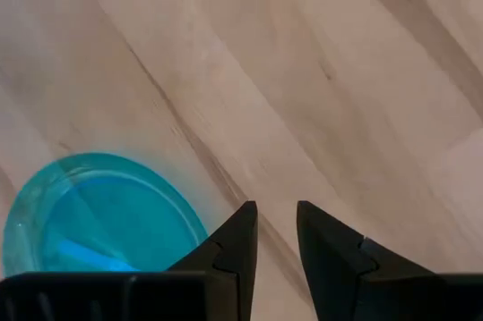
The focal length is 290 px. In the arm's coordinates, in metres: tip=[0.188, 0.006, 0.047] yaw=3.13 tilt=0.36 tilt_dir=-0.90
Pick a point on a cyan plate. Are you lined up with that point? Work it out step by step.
Cyan plate: at (94, 214)
Spot straight below the gripper: (295, 186)
Offset right in the picture ≈ -0.133 m
Offset up in the picture ≈ -0.023 m
Picture right, in the arm's axes = (cos(yaw), sin(yaw)) = (cos(3.13), sin(3.13)) = (-1.000, 0.012)
Picture up, in the arm's axes = (-sin(yaw), cos(yaw)) = (-0.012, -1.000)
Move = offset right × picture right + offset up × picture up = -0.133 × (-1.000, 0.012) + (-0.023) × (-0.012, -1.000) = (0.133, 0.021) m
Target = tip + move = (0.188, 0.006) + (0.133, 0.021) = (0.321, 0.027) m
Distance to move = √(0.133² + 0.021²) = 0.135 m
Lined up (within 0.02 m)? 0.135 ≥ 0.02, so no
